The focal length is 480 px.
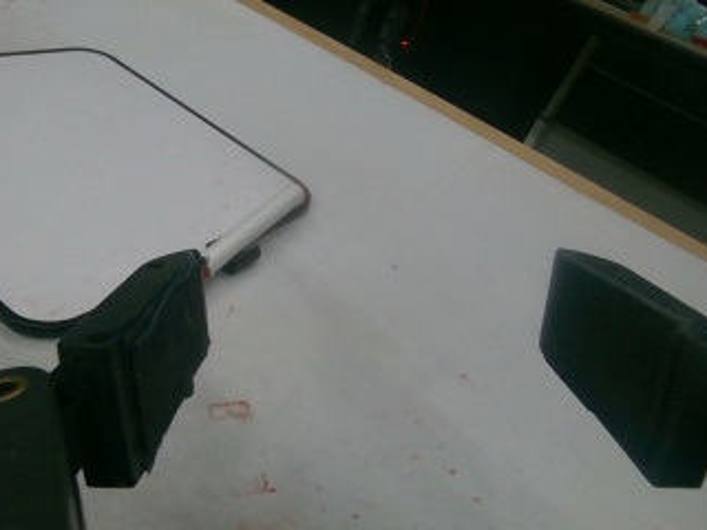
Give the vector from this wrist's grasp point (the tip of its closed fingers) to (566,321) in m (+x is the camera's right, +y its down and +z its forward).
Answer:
(0.036, 0.004, -0.019)

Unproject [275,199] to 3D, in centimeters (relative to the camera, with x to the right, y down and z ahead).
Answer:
(-4.2, -3.4, 25.3)

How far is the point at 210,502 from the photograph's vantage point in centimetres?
13.8

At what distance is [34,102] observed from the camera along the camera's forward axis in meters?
0.25

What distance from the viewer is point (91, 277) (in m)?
0.18

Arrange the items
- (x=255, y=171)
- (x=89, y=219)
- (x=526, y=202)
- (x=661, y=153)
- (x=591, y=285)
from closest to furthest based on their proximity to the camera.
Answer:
(x=591, y=285) → (x=89, y=219) → (x=255, y=171) → (x=526, y=202) → (x=661, y=153)

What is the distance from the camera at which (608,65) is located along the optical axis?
139.9 centimetres

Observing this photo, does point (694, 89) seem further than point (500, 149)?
Yes

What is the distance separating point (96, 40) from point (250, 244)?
23.4 centimetres

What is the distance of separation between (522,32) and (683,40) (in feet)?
1.88

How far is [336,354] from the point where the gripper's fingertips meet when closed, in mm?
87

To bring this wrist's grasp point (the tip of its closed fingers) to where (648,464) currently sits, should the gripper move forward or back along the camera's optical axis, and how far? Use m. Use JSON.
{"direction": "back", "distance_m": 0.038}

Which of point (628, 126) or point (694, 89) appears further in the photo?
point (628, 126)

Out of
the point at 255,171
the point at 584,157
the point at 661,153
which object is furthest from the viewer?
the point at 584,157

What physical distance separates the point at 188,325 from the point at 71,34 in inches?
13.59

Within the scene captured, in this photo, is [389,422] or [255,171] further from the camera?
[255,171]

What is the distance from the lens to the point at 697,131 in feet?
4.35

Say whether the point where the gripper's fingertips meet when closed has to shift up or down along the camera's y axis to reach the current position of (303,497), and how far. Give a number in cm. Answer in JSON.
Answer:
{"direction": "down", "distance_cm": 6.6}

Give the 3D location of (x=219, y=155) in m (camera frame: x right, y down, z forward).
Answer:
(-0.075, -0.062, 0.268)

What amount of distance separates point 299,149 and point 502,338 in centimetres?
17.2

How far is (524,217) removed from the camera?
339 mm

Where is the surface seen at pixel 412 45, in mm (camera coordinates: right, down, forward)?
(226, -851, 1862)

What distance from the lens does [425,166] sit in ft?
1.15

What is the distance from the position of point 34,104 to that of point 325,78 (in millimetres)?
238

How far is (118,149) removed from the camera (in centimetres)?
24.4

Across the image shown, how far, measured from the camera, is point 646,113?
138.0 cm

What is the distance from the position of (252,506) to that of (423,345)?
0.331 ft
